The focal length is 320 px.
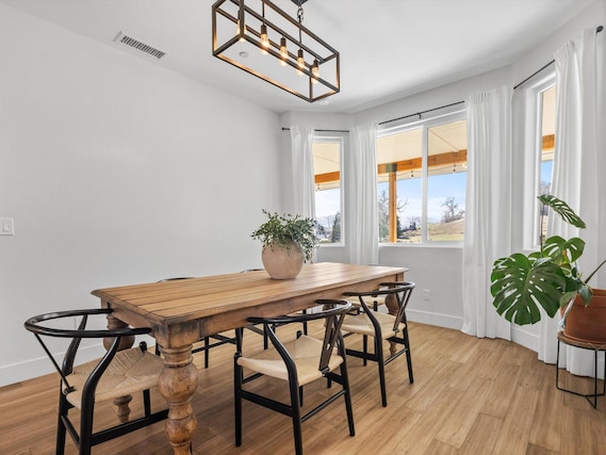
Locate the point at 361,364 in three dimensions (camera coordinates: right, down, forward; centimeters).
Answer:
(49, 115, 266)

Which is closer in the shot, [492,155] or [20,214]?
[20,214]

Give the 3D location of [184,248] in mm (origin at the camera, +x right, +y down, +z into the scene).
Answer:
(-1272, 230, 3519)

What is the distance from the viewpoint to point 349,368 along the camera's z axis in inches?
103

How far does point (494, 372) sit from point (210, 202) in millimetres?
3233

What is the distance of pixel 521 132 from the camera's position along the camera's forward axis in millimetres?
3037

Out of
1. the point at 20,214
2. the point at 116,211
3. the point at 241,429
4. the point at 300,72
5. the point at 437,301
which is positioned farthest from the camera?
the point at 437,301

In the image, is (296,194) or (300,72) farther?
(296,194)

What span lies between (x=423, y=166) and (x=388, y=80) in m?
1.10

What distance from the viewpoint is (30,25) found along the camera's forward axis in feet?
8.51

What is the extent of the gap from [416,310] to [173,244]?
9.59 ft

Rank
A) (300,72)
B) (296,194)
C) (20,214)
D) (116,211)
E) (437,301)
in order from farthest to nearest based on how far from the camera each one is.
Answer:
(296,194) > (437,301) > (116,211) > (20,214) > (300,72)

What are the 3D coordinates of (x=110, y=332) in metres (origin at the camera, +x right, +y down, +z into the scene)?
(-0.74, 0.41, 1.26)

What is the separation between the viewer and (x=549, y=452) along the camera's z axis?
1.56 m

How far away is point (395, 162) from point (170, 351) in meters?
3.62

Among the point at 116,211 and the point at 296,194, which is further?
the point at 296,194

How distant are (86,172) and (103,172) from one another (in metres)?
0.13

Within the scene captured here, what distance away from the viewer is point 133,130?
3.15 metres

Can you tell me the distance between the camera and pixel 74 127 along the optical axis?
280cm

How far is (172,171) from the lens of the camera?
11.3 feet

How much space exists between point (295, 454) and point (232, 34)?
3128mm

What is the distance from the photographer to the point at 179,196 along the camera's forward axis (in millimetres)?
3496

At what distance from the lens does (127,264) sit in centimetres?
311
